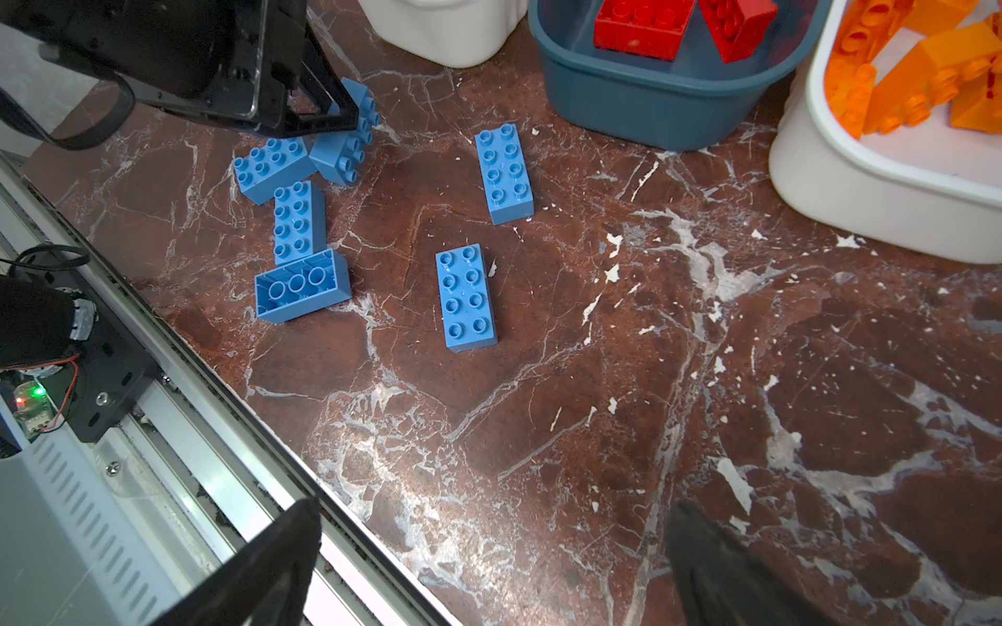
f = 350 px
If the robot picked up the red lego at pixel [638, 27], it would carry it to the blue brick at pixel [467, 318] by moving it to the left in the frame.
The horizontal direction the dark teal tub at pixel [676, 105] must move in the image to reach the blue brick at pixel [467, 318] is left.
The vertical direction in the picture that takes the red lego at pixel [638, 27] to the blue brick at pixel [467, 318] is down.
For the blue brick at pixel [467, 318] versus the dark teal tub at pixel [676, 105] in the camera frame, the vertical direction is down.
